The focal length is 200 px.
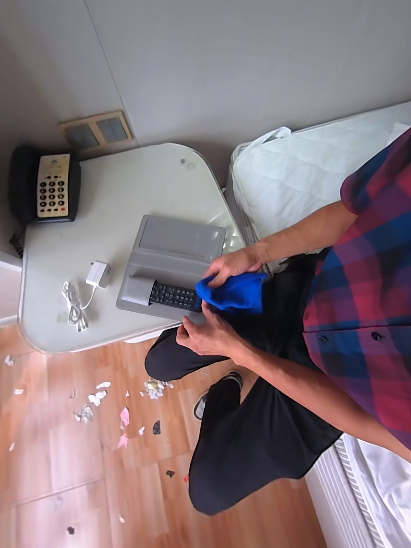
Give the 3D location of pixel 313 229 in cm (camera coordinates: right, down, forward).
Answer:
(21.9, -9.0, 40.5)

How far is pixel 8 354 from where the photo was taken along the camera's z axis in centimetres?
100.8

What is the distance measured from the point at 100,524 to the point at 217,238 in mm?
1255

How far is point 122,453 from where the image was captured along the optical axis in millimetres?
879

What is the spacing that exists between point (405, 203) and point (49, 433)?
1416mm

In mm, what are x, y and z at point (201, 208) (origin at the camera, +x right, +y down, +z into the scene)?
(-15, -262, 798)

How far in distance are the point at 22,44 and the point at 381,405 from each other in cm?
86.1

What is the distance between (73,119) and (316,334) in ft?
2.483

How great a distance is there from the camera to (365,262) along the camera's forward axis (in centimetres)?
27.8

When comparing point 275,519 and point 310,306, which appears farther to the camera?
point 275,519

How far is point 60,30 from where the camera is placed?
387mm

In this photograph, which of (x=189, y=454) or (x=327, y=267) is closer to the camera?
(x=327, y=267)

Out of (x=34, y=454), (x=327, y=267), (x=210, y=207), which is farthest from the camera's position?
(x=34, y=454)

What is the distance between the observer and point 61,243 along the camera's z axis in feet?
1.771

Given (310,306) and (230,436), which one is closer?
(310,306)

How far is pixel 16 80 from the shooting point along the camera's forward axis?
1.398 ft

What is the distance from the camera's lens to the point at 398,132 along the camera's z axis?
2.021 feet

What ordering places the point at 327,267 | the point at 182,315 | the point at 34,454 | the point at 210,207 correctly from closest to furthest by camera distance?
the point at 327,267, the point at 182,315, the point at 210,207, the point at 34,454

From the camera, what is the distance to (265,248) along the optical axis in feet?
1.306

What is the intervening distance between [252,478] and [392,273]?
481 mm

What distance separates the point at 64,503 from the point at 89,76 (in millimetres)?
1516

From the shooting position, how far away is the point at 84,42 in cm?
40.8

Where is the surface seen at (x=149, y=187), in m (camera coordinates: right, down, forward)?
(-0.205, -0.318, 0.731)
